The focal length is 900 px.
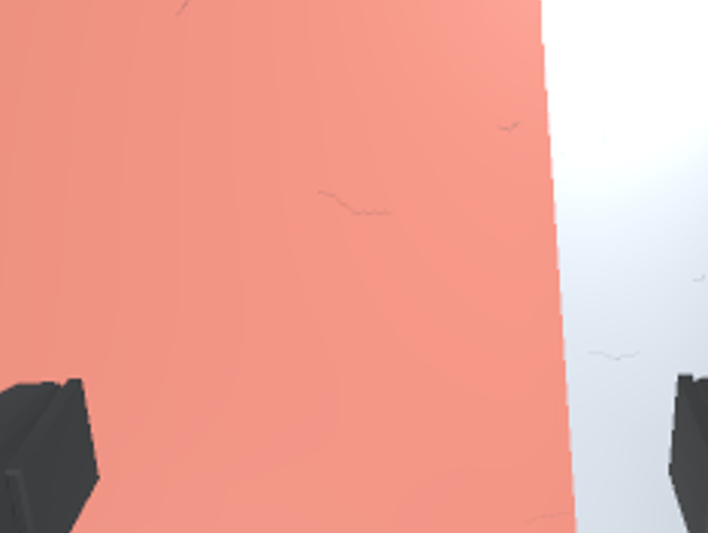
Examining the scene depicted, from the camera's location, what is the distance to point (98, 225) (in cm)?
21.5

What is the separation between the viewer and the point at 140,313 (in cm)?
21.3

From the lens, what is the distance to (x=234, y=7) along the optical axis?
0.197 meters

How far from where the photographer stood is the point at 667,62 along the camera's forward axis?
0.167 metres

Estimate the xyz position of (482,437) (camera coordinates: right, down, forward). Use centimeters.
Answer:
(2.7, 3.5, 19.0)

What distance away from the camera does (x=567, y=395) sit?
18.2cm

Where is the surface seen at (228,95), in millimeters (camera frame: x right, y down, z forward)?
(-27, -38, 200)

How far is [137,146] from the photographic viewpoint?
0.686 feet

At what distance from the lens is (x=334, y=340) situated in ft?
0.650

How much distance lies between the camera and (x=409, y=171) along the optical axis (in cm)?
18.8

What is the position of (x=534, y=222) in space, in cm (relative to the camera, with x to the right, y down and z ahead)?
(3.6, -0.9, 18.1)

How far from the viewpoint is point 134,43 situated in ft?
0.677
